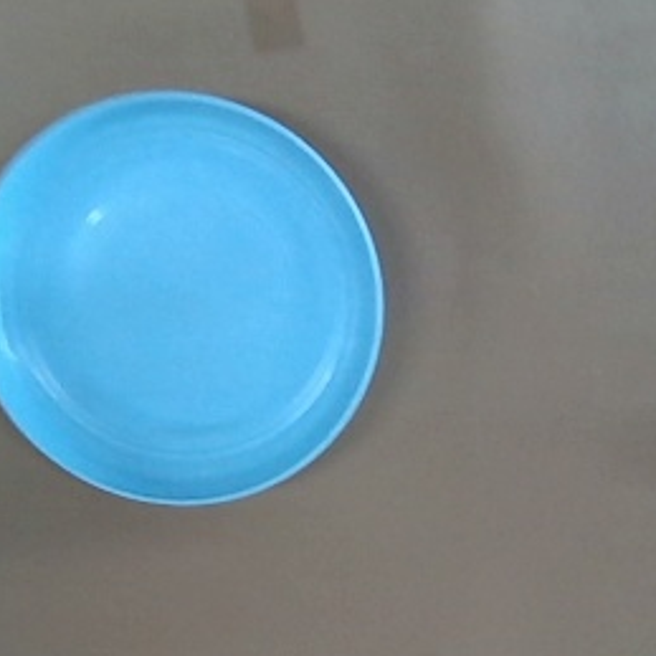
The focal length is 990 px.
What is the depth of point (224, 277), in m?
0.48
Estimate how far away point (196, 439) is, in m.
0.51
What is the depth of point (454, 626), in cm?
54.4
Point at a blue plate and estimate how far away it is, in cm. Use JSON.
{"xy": [176, 274], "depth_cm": 48.5}
